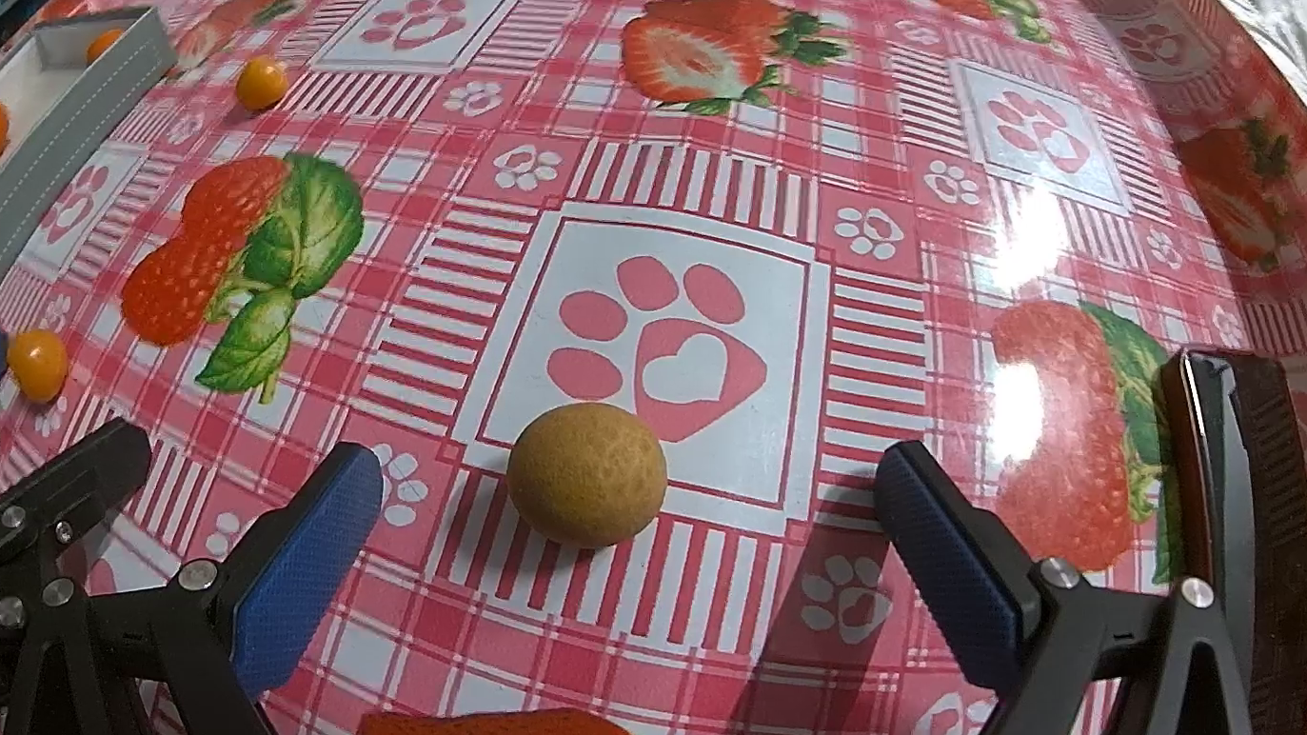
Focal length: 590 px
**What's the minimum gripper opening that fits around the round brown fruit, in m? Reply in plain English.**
roughly 0.027 metres

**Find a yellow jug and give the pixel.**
There isn't a yellow jug in this view.

